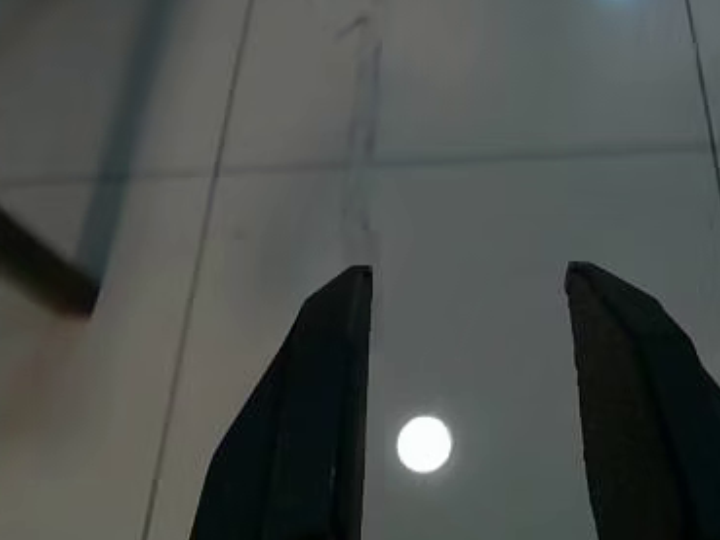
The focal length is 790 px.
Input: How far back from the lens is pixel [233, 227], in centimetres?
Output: I'd say 89.8 centimetres.
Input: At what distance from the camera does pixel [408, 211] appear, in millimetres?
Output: Depth: 853 millimetres.
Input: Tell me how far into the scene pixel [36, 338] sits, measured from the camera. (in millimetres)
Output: Its depth is about 898 millimetres.
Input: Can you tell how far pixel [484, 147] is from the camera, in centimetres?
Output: 86.1 centimetres from the camera.
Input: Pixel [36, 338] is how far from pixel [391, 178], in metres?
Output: It's about 0.428 metres.
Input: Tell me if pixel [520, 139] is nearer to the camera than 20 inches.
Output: No.
